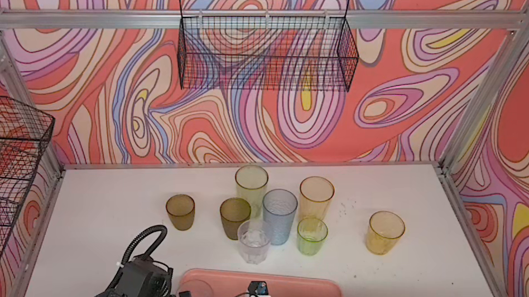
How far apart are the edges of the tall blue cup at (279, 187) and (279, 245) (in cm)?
15.0
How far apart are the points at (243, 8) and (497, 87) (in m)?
0.675
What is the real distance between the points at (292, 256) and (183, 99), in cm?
50.6
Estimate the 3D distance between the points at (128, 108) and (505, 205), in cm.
100.2
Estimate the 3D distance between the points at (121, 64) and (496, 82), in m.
0.944
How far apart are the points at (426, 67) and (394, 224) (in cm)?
41.1
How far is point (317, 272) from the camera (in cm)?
102.8
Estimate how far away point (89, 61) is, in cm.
101.1
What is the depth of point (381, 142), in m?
1.224
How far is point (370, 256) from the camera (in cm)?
104.1
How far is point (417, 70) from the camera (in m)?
1.044
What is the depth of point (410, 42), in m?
0.988
